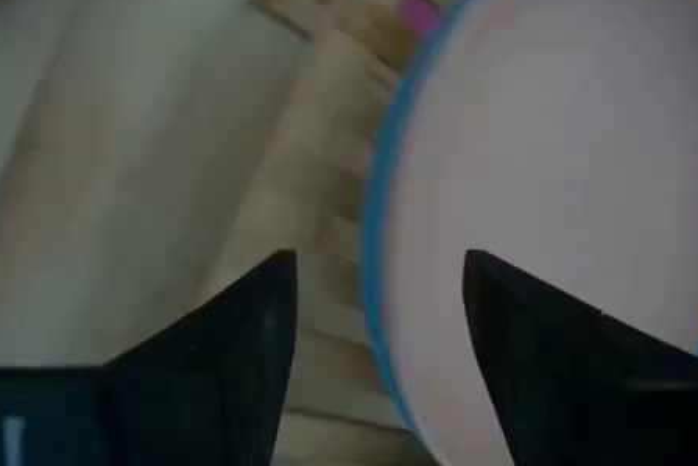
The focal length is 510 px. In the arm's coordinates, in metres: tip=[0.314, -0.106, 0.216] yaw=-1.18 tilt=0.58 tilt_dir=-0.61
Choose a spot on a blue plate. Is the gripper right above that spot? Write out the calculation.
Blue plate: at (376, 240)
Going straight down, the gripper lands at: (181, 207)
Error right in the picture ≈ 0.011 m
Error up in the picture ≈ 0.004 m
Picture right, in the arm's axes = (cos(yaw), sin(yaw)) = (cos(-1.18), sin(-1.18)) = (0.381, -0.925)
Picture up, in the arm's axes = (-sin(yaw), cos(yaw)) = (0.925, 0.381)
Move = error right × picture right + error up × picture up = 0.011 × (0.381, -0.925) + 0.004 × (0.925, 0.381) = (0.008, -0.009) m
Target = tip + move = (0.314, -0.106) + (0.008, -0.009) = (0.322, -0.115) m
Distance to move = √(0.008² + (-0.009)²) = 0.012 m
Lined up (within 0.02 m)? 0.012 < 0.02, so yes
